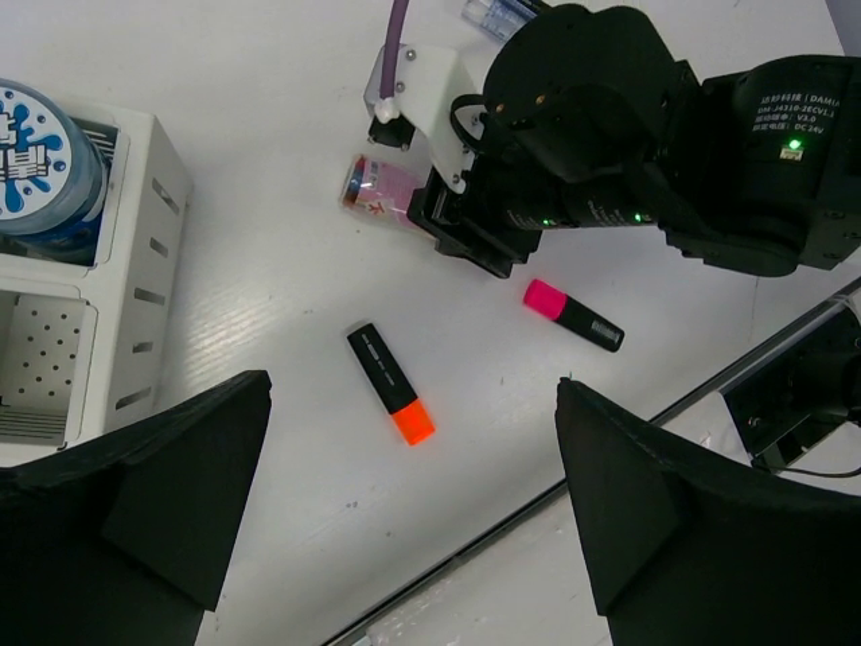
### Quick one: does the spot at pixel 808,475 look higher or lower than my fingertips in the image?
lower

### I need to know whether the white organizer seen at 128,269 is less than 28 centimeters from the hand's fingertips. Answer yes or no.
yes

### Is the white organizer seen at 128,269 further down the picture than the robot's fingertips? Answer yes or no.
no

